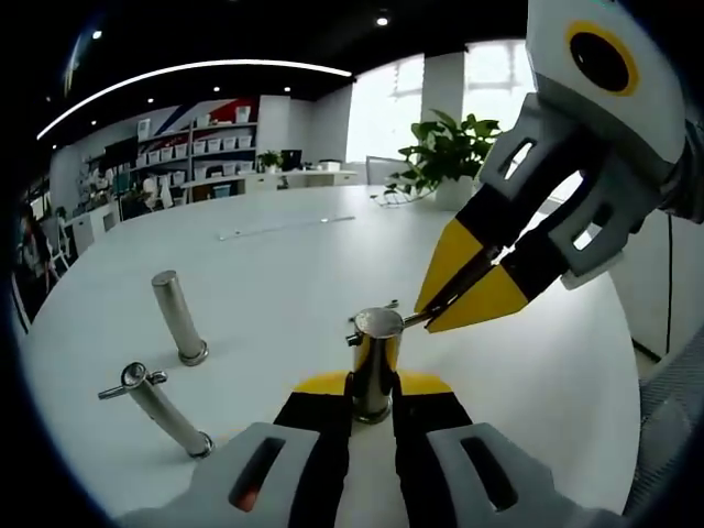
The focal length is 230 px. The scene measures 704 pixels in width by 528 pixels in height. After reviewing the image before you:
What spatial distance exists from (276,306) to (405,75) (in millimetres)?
3765

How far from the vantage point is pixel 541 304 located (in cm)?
22.8

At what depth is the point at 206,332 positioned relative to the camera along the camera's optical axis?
0.152 metres

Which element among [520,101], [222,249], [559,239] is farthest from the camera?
[520,101]

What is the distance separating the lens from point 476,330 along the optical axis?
18.5 cm

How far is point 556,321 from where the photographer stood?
0.637 feet

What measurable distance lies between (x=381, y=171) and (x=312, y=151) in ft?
13.292

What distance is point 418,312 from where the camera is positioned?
10.8cm

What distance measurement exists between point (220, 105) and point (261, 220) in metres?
5.290

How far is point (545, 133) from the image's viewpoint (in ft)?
0.225

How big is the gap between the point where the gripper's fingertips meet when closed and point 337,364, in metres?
0.038

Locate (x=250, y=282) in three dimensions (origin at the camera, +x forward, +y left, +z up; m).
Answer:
(0.232, 0.127, -0.014)

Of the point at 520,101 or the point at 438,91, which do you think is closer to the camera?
the point at 520,101

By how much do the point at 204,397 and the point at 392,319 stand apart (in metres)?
0.124

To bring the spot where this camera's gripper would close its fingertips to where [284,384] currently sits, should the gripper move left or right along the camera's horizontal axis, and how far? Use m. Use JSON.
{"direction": "left", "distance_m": 0.054}

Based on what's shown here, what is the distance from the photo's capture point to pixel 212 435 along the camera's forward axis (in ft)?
0.264

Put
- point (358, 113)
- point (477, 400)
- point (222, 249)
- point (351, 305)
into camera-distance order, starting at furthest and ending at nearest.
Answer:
point (358, 113)
point (222, 249)
point (351, 305)
point (477, 400)

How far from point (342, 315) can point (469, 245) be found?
0.131 m

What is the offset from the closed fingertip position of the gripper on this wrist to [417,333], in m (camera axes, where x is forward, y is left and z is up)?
(0.064, -0.037, 0.007)

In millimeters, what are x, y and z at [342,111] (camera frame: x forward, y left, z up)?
(3774, 466, 3078)

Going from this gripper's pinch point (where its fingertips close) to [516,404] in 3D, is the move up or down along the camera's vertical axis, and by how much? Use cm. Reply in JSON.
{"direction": "down", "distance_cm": 3.1}

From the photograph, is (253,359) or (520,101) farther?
(520,101)

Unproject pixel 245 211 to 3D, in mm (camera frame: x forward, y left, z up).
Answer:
(546, 320, 154)

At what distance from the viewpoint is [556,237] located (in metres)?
0.069

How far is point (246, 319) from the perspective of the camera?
6.91 inches

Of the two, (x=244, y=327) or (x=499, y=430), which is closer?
(x=499, y=430)

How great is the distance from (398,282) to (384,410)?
6.46 inches
